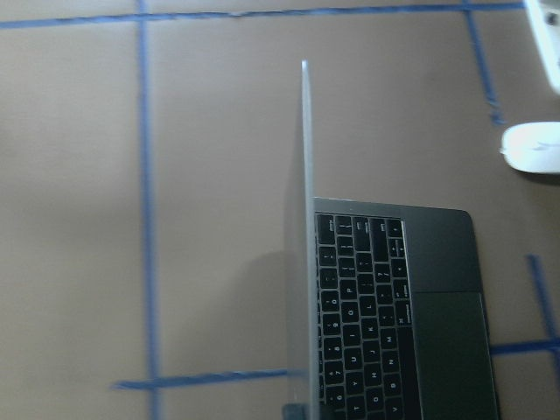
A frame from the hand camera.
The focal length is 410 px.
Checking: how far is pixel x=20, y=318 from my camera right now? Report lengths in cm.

38.7 centimeters

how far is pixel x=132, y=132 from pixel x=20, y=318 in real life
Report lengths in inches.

8.4 inches

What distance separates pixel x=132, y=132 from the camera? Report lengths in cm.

43.8 centimeters

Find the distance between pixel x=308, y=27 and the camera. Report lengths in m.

0.482 meters

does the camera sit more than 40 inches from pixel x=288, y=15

nope

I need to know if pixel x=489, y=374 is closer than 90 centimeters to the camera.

yep

